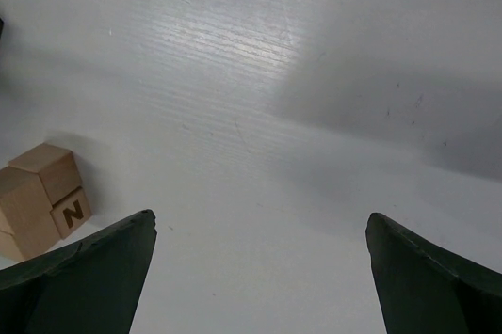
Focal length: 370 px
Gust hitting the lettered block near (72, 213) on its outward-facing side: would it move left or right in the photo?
right

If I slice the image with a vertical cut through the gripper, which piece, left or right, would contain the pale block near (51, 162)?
left

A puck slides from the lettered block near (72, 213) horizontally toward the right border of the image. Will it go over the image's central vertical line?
yes

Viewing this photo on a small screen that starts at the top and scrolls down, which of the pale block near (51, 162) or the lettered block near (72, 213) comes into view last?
the lettered block

